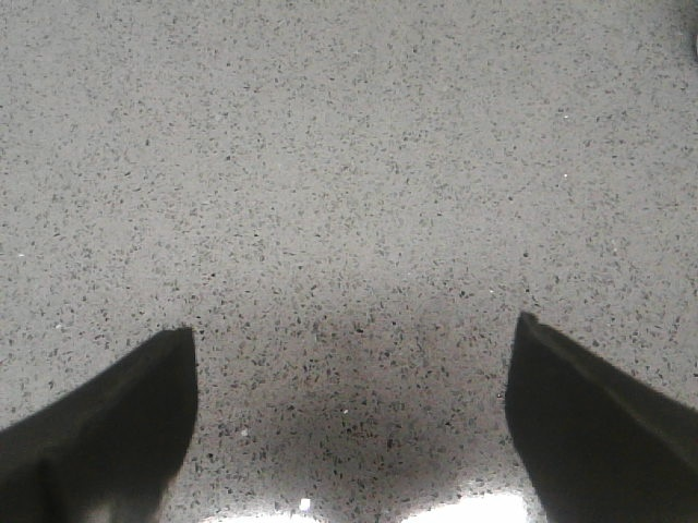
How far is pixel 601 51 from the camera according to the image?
32.9cm

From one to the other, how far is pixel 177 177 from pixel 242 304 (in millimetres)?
86

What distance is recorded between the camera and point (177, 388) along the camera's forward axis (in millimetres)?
99

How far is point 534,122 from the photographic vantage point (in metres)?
0.31

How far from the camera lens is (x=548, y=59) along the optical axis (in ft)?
1.08

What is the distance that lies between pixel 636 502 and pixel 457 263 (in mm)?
213

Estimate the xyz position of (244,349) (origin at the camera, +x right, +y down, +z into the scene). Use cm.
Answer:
(-5.3, 5.6, 27.0)

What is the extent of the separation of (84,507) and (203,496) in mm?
197

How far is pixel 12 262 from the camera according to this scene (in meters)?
0.29

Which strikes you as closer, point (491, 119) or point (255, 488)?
point (255, 488)

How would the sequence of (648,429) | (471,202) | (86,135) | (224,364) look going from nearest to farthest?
1. (648,429)
2. (224,364)
3. (471,202)
4. (86,135)

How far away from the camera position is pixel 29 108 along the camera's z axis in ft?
1.06

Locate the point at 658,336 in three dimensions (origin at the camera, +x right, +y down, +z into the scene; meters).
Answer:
(0.153, 0.049, 0.268)

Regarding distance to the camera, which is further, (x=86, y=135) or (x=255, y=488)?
(x=86, y=135)

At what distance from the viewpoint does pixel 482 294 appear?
0.910 feet

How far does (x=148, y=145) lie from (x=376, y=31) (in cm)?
15.6

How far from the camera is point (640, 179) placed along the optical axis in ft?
0.98

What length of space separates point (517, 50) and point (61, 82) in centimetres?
28.0

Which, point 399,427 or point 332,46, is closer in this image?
point 399,427

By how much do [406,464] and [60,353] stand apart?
7.06 inches

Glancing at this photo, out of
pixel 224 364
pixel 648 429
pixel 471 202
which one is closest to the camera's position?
pixel 648 429

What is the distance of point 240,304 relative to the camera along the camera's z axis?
0.912 ft

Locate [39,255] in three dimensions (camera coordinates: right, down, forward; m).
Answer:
(-0.167, 0.010, 0.290)
